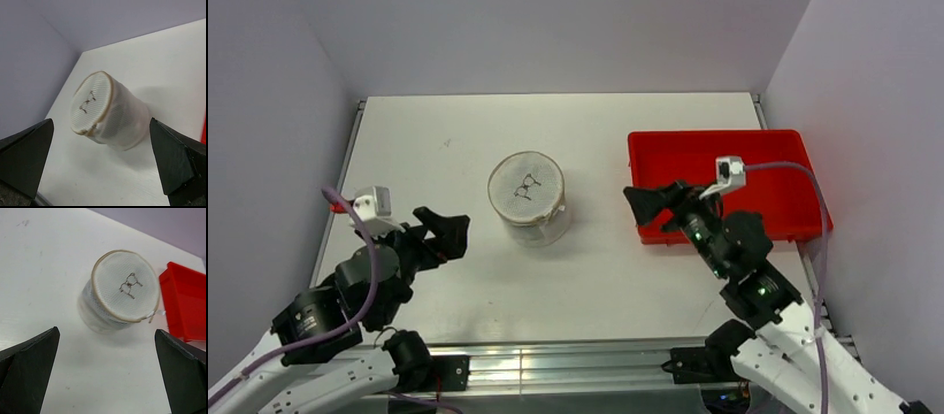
**Question:** Give the depth of the red rectangular bin at (204,307) relative to the camera.
**Answer:** 72.0 cm

**Question:** Give the depth of the point at (89,359) relative to the camera.
**Answer:** 42.0 cm

**Question:** Give the depth of the point at (189,242) relative to the camera.
**Answer:** 79.8 cm

